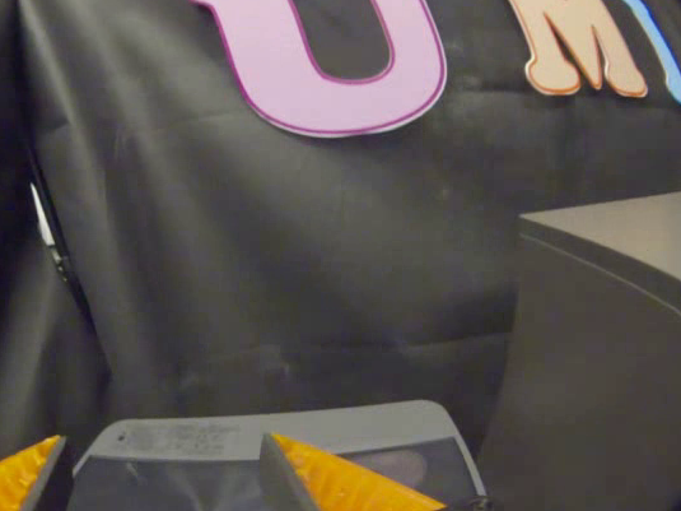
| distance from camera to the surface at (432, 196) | 362 millimeters |
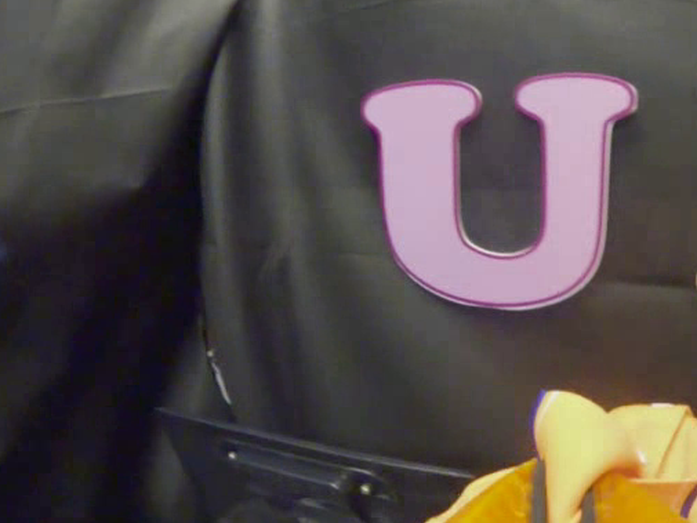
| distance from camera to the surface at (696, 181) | 332 millimeters |
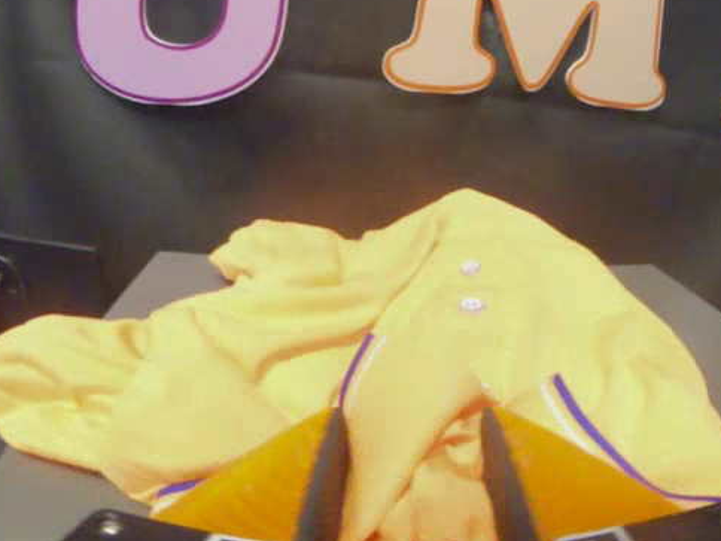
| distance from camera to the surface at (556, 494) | 89 millimeters |
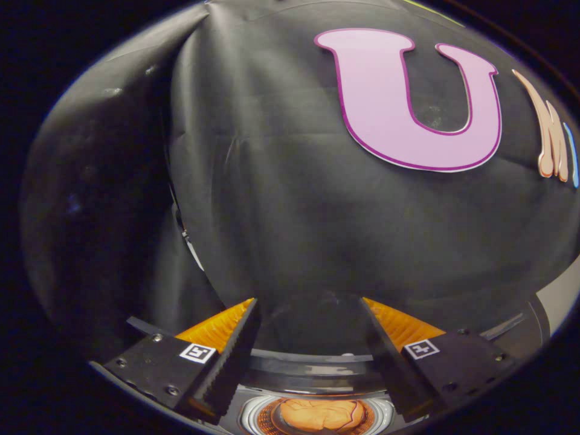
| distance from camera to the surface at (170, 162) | 235 millimeters |
